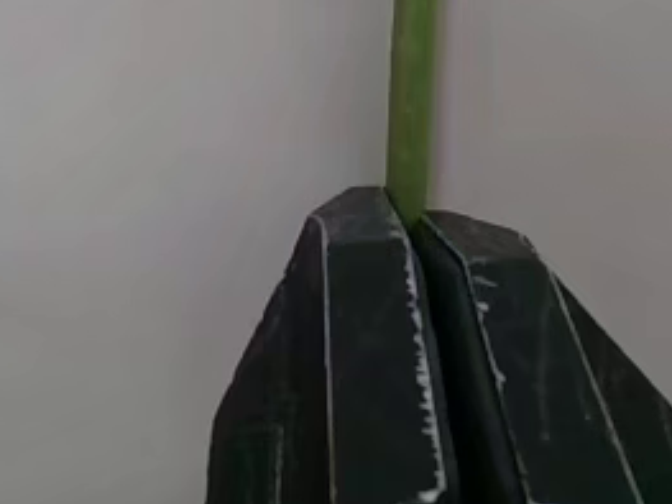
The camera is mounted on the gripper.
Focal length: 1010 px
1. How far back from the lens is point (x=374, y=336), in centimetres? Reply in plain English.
Looking through the camera, point (x=374, y=336) is about 6.9 cm away.
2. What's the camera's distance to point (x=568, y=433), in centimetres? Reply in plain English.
The z-distance from the camera to point (x=568, y=433) is 6.4 cm.
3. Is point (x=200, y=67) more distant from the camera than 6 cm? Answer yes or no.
Yes
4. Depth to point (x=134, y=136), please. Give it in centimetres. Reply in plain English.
Point (x=134, y=136) lies at roughly 10.9 cm from the camera.
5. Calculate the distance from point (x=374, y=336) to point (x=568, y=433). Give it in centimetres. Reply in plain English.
The straight-line distance between point (x=374, y=336) and point (x=568, y=433) is 1.4 cm.
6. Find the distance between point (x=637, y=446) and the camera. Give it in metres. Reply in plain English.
The distance between the lens and point (x=637, y=446) is 0.065 m.
